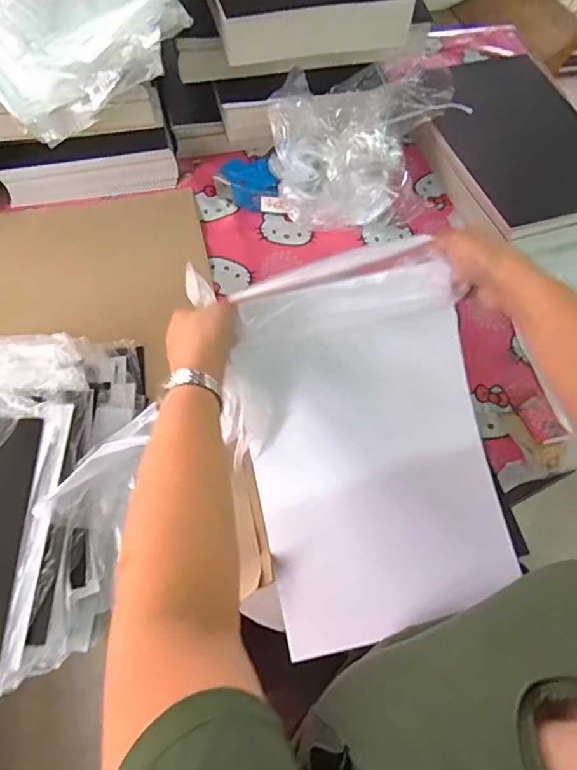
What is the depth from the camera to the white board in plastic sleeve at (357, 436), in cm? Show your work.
Edge pixels: (318, 285), (402, 630)
Actual size parallel to the image plane ≈ 38.7 cm
Apparent size = √((402 − 318)² + (630 − 285)²) = 355 px
Focal length ≈ 490 px
Distance = focal length × actual size / apparent size = 490 × 38.7 / 355 = 53.4 cm
